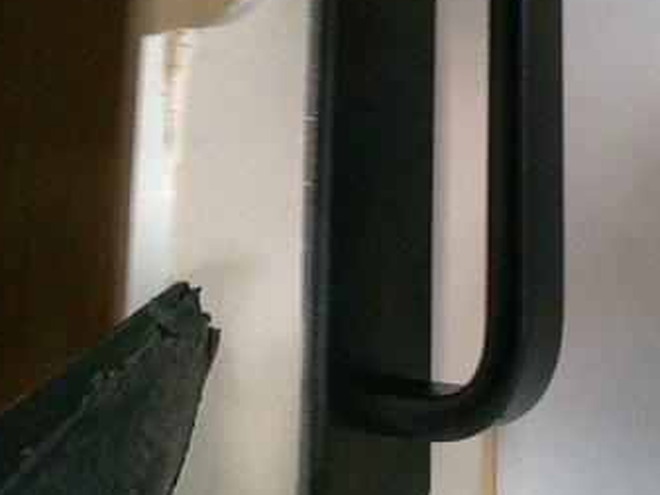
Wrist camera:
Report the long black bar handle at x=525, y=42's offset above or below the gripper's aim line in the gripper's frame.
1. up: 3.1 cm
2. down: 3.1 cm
1
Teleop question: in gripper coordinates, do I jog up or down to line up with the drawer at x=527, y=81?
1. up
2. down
1
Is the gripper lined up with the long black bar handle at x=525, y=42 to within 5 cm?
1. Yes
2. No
1
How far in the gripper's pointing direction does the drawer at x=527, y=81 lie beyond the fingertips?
1.3 cm
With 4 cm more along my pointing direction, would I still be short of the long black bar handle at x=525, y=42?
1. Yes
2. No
2
